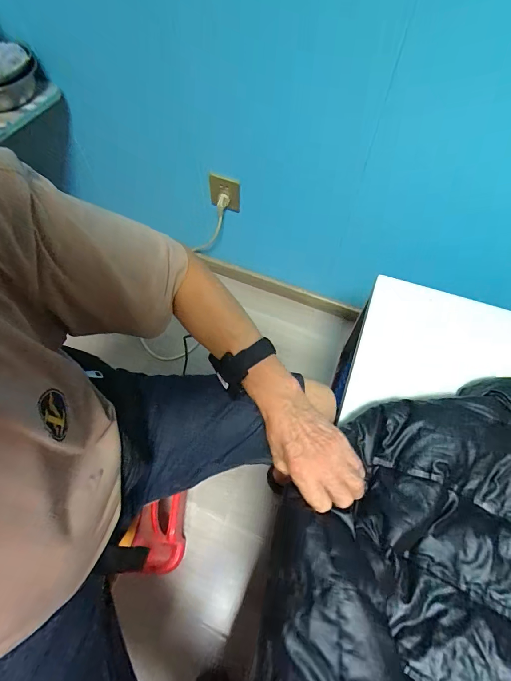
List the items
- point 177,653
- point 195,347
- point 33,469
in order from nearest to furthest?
point 33,469 < point 177,653 < point 195,347

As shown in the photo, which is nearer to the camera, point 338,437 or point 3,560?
point 3,560

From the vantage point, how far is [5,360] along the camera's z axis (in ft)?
0.75

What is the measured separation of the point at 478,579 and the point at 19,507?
0.47m

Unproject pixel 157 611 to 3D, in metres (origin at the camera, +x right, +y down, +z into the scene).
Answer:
(-0.201, 0.555, 0.688)

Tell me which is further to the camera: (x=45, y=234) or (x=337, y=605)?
(x=337, y=605)

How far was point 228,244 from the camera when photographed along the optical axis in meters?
1.07

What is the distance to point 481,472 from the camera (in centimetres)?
41.8

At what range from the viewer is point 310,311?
3.533 ft

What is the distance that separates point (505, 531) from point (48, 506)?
49.4 cm

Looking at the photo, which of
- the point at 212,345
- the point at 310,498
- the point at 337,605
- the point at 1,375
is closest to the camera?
the point at 1,375

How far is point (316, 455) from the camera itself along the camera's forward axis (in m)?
0.36

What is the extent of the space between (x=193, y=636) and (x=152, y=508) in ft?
0.99

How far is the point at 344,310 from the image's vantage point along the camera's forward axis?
103.8 cm

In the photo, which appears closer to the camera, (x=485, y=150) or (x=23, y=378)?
(x=23, y=378)

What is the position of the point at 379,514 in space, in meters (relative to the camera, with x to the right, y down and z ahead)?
(0.144, 0.202, 0.389)

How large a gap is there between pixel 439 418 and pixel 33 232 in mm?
468

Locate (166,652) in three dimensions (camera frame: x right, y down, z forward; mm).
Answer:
(-173, 606, 652)

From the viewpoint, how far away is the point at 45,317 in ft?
0.95

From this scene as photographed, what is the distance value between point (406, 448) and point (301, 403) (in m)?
0.16

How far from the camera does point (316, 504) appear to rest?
13.93 inches

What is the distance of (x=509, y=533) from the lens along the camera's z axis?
0.40m

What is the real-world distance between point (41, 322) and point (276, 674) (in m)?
0.38
